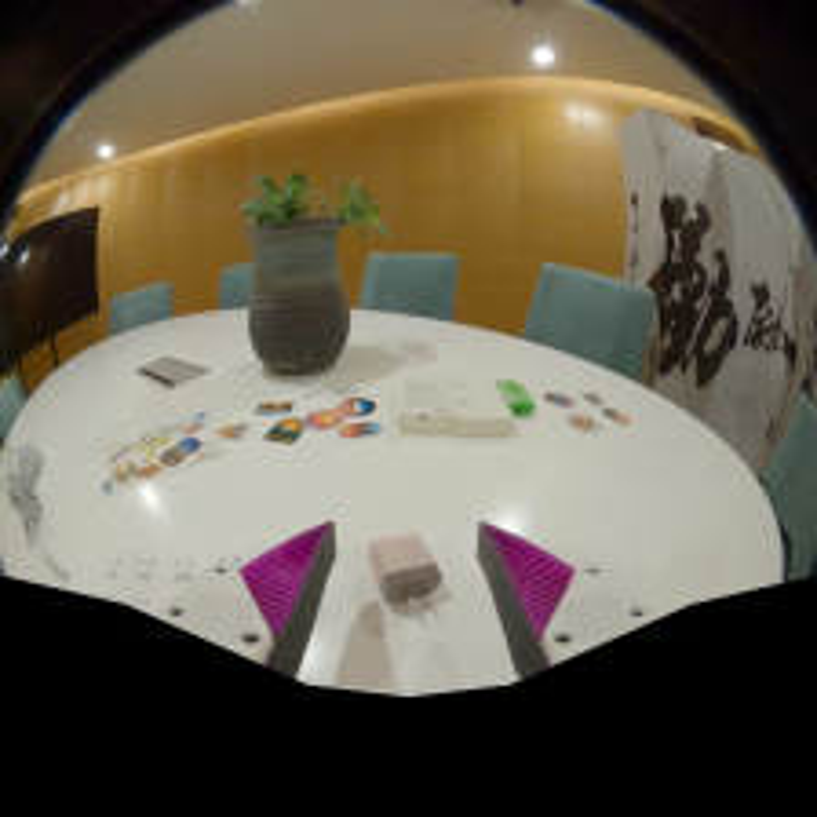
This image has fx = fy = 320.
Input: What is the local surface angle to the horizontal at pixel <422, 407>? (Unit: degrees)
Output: 3 deg
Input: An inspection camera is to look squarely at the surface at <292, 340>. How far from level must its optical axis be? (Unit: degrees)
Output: 0 deg
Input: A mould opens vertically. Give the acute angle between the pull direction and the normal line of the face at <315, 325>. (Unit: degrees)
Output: 86 deg
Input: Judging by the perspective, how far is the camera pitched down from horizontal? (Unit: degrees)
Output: 28 deg
